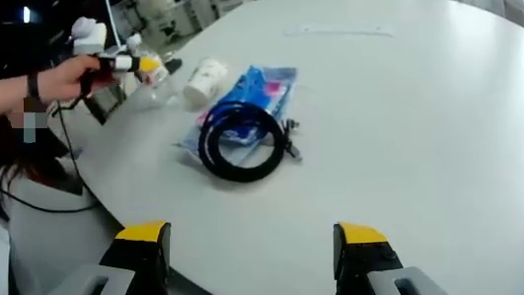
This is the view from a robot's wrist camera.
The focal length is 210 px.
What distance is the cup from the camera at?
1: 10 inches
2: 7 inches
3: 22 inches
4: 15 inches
4
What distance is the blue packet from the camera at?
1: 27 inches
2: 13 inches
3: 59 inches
2
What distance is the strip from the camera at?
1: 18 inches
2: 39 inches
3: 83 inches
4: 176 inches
1
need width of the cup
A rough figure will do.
2 inches
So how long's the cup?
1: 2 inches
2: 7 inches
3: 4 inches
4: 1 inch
3
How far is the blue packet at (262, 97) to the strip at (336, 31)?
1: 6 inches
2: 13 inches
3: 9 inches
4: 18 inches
2
